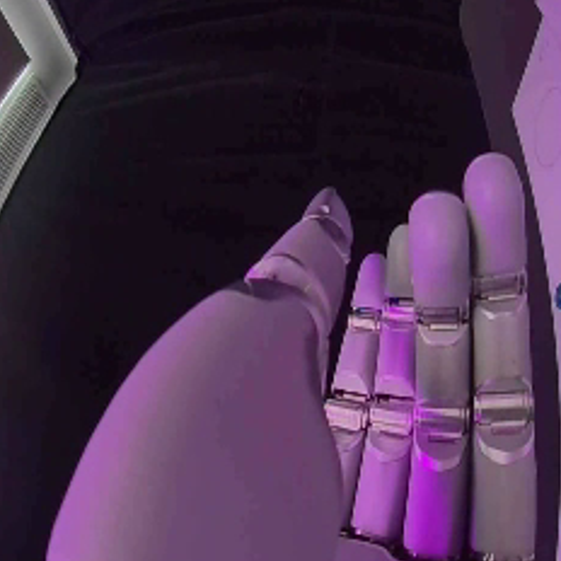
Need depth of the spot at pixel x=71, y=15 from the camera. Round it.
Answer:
142 centimeters
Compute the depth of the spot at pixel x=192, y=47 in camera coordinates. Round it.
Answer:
114 centimeters
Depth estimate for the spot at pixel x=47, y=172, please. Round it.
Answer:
112 centimeters
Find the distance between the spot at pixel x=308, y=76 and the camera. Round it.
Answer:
93 centimeters
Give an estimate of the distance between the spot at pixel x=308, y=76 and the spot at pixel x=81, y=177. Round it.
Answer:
81 centimeters
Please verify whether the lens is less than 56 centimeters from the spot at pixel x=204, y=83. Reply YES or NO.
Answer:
NO
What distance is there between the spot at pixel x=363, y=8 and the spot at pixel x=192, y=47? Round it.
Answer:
63 centimeters
